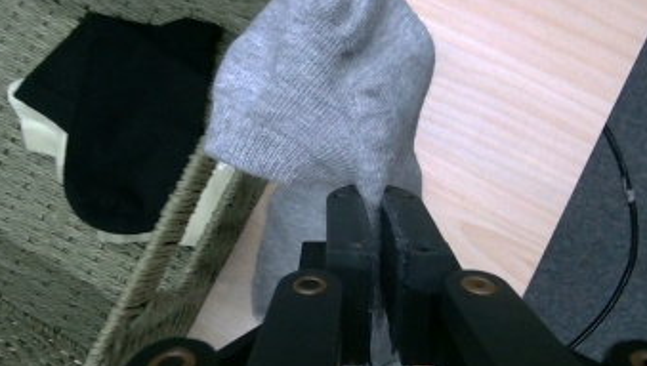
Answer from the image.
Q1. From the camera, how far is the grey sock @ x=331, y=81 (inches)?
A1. Its depth is about 3.5 in.

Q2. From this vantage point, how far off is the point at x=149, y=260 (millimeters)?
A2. It's roughly 177 mm from the lens.

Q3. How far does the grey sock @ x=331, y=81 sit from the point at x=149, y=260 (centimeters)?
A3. Roughly 12.9 cm.

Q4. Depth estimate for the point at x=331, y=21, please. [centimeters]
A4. That's 8.8 cm.

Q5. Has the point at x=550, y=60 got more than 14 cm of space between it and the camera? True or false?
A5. True.

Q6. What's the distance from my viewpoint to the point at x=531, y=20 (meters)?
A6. Roughly 0.298 m.

